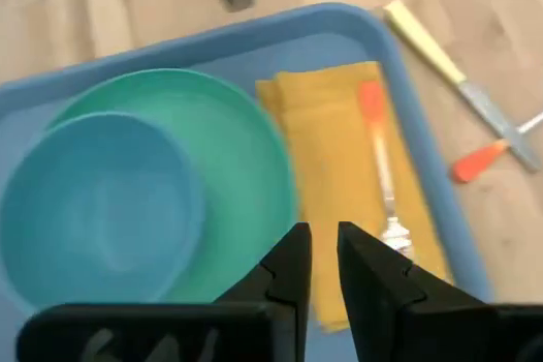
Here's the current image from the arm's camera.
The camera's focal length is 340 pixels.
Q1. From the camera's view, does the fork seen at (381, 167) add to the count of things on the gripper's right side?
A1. yes

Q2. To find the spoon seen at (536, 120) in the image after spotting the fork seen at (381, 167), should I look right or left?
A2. right

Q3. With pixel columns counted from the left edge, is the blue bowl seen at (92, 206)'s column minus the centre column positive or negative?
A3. negative

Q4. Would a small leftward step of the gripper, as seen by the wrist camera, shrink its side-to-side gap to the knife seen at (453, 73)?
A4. no

